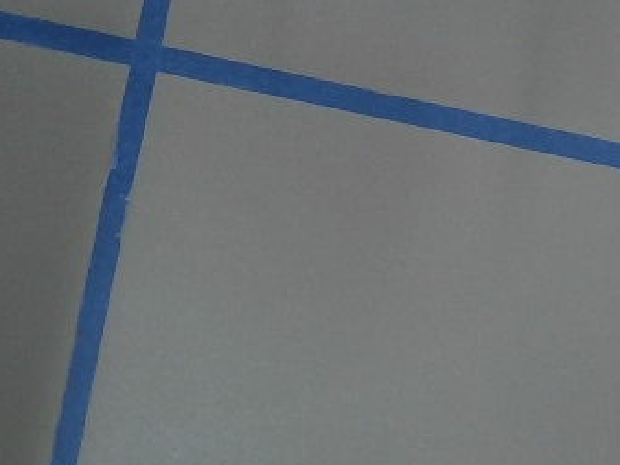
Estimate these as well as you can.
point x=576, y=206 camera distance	13.0 in.
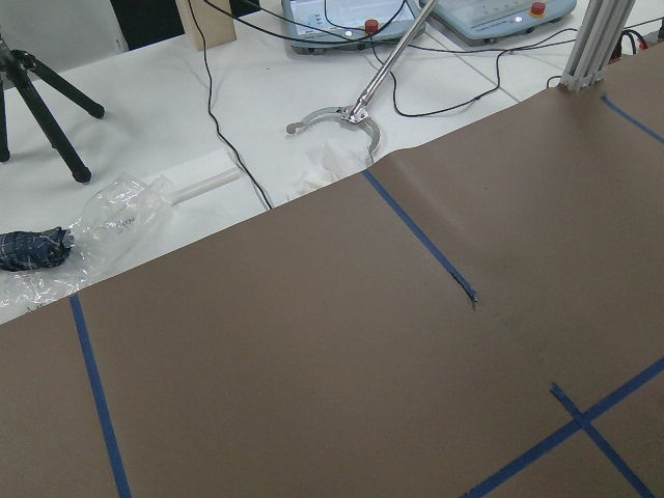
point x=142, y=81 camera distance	39.5 in.
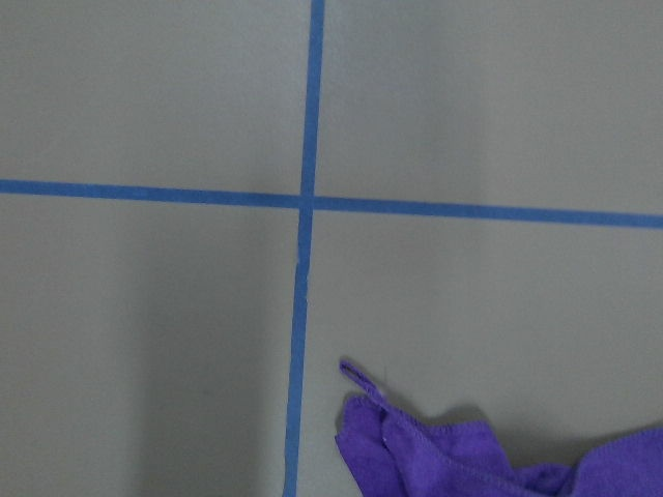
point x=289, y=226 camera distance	13.6 in.
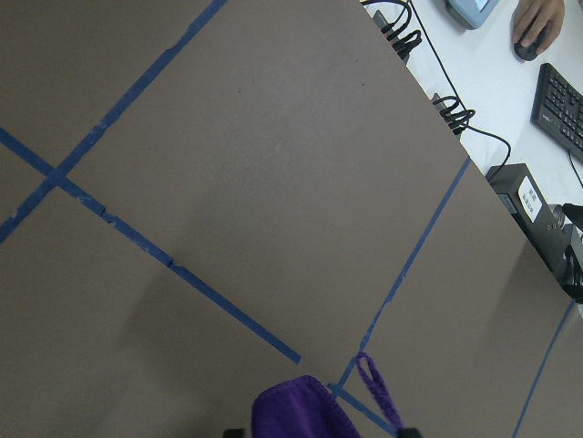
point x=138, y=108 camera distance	15.7 in.
